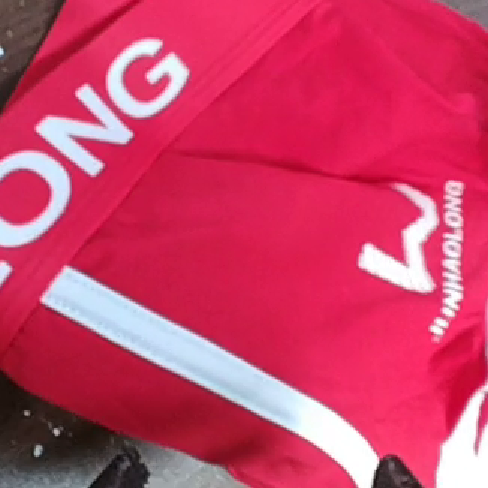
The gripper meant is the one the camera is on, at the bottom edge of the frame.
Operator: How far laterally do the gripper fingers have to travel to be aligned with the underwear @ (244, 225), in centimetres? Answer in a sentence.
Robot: The lateral shift required before the jaws line up with the underwear @ (244, 225) is 0.4 cm to the left.
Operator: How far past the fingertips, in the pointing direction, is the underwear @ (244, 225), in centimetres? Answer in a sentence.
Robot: Looking down the gripper's axis, the fingertips are behind the underwear @ (244, 225) by 5.1 cm.
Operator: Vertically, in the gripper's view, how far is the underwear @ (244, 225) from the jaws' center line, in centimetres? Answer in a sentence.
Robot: To line the gripper up with the underwear @ (244, 225) in its own frame, it must move 3.3 cm up.
